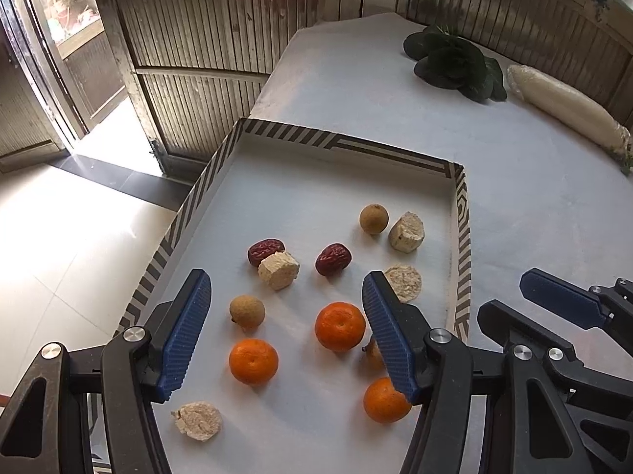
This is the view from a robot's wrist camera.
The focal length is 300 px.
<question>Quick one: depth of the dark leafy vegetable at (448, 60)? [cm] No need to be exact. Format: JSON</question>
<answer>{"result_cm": 38}</answer>
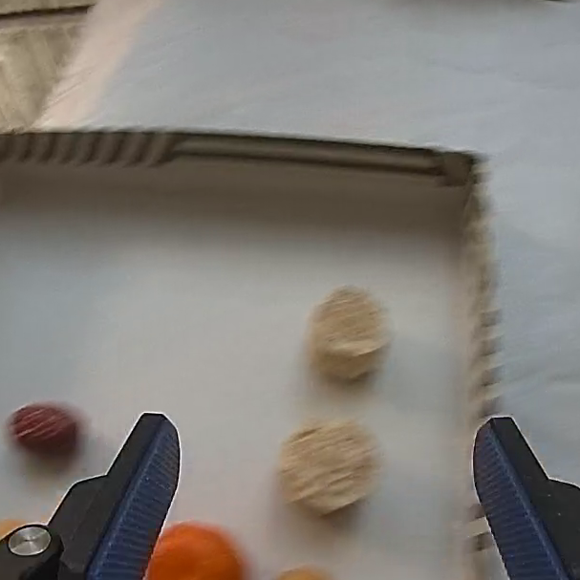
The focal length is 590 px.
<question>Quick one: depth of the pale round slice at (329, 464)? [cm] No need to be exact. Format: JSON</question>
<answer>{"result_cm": 18}</answer>
